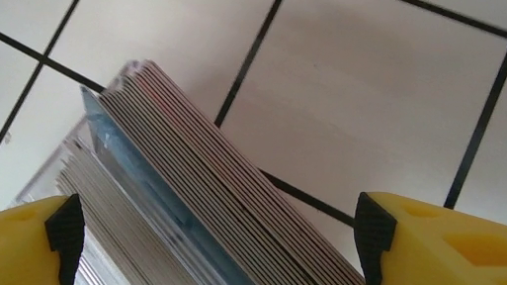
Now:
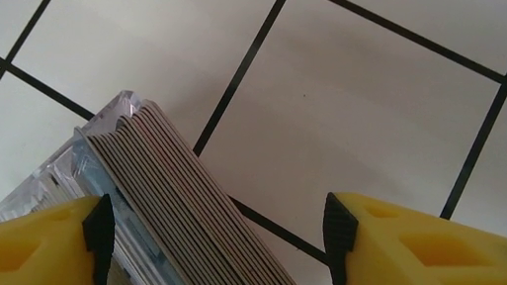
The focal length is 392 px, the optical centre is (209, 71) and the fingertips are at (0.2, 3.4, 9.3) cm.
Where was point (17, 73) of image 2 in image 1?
[54, 66]
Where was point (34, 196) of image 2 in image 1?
[61, 160]
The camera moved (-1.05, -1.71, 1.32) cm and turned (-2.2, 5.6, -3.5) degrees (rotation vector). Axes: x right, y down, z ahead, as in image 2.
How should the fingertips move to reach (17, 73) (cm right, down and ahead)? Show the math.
In image 1: (54, 66)
Lens distortion: small
With the camera's turn undone = (54, 66) rotated by (2.2, -5.6, 3.5) degrees = (9, 39)
Shift in y = 39 − 73 = -34 px
Pixels from centre = 39 − 71 = -32 px
Depth = (focal length × move down − pixels from centre × move ahead) / shift = (392 × (-1.71) − (-32) × 1.32) / (-34) = (-670.32 − (-42.24)) / (-34) = -628.08 / (-34) = 18.5 cm
Right of the camera = (x − centre x) × depth / focal length = (17 − 209) × 18.5 / 392 = -9.1 cm
Down from the camera = (y − centre y) × depth / focal length = (73 − 71) × 18.5 / 392 = 0.1 cm
From the fingertips = (right, down, depth) − fingertips = (-9.1, 0.1, 18.5) − (0.2, 3.4, 9.3) = (-9.3, -3.3, 9.2) cm
If I closed now, would that point be between the fingertips? no
